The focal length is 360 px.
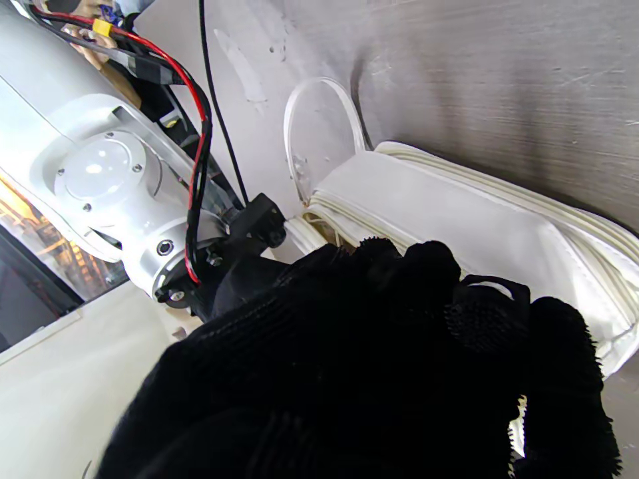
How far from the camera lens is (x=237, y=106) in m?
0.594

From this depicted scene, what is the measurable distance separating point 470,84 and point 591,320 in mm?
147

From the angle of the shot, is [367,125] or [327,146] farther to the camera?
[327,146]

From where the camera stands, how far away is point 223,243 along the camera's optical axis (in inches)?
11.06

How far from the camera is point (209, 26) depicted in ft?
1.616

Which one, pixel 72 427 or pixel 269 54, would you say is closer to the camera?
pixel 269 54

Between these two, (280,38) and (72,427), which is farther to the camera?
(72,427)

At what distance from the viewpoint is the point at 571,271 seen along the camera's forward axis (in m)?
0.181

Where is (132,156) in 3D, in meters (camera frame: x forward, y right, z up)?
(0.286, -0.138, 0.062)

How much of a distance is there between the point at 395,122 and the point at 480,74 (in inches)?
3.68

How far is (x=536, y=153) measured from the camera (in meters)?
0.195

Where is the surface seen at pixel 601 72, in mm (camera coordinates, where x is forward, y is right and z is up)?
(147, 120, 72)

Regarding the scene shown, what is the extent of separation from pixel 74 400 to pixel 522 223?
932mm

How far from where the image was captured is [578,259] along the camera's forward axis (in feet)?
0.590

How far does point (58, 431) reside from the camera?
0.759 m

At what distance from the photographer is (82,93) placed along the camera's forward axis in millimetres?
294

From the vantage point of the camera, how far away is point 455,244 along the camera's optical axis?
0.212m

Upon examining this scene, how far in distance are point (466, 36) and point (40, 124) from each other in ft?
0.967

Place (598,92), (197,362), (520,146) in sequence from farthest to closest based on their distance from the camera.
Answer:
(520,146) → (598,92) → (197,362)

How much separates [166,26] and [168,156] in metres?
0.485

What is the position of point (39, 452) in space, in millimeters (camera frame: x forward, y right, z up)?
(734, -546, -418)

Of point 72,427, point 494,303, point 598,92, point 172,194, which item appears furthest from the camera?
point 72,427

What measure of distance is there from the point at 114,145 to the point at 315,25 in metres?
0.181
